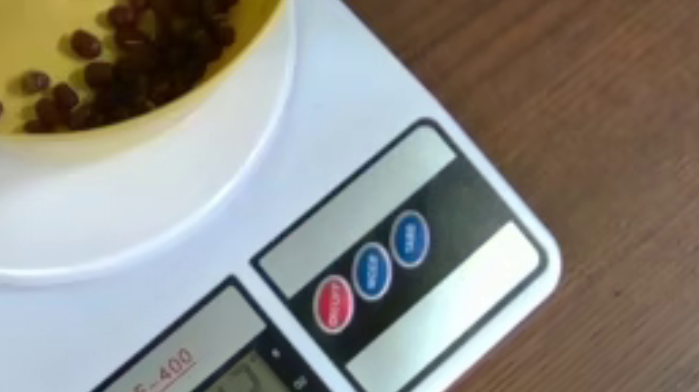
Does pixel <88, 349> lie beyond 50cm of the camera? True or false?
false
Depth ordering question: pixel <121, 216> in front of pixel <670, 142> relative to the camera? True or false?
true
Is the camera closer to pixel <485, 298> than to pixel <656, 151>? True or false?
true
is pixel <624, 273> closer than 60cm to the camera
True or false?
true
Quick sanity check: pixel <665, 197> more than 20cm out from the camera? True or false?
true
